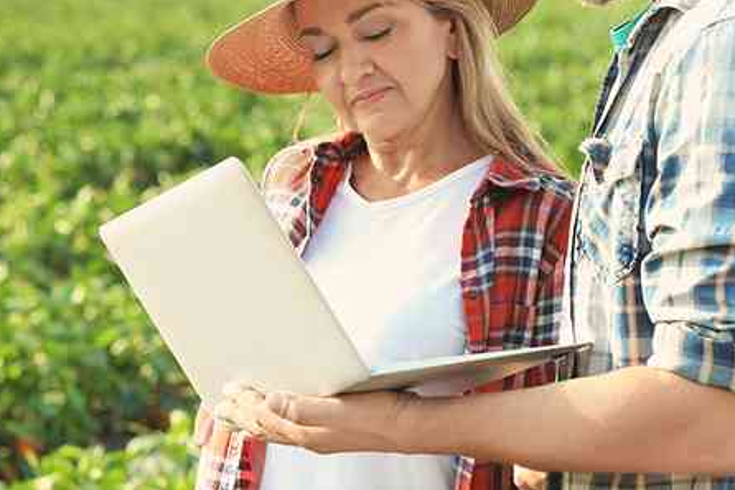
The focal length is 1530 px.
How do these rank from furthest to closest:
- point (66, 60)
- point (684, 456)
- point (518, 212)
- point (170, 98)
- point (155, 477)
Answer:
point (66, 60) > point (170, 98) > point (155, 477) > point (518, 212) > point (684, 456)

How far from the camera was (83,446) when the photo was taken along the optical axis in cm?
558

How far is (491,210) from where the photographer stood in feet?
7.41

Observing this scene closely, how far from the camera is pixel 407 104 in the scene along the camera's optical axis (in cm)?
228

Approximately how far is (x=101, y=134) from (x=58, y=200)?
2163mm

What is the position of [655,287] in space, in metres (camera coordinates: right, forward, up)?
(0.30, 1.61, -0.05)

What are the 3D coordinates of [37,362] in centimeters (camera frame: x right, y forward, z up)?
(-113, 532, -40)

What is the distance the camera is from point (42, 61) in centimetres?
1914

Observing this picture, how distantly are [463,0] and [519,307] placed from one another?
50cm

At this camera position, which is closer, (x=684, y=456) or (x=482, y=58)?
(x=684, y=456)

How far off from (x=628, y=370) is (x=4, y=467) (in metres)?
3.91

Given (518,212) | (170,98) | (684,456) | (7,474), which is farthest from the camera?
(170,98)

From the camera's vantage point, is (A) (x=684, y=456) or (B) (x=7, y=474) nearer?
(A) (x=684, y=456)

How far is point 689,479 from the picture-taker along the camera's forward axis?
1.73 metres

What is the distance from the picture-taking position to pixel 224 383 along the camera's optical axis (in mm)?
1926

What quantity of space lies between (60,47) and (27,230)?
519 inches

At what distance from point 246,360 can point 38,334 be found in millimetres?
3727

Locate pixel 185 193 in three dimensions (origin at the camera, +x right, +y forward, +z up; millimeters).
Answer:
(-217, 1833, 61)

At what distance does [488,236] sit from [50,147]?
846cm

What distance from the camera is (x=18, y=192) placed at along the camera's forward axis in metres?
8.75

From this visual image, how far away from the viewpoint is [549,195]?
7.44 ft

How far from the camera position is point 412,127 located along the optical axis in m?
2.34
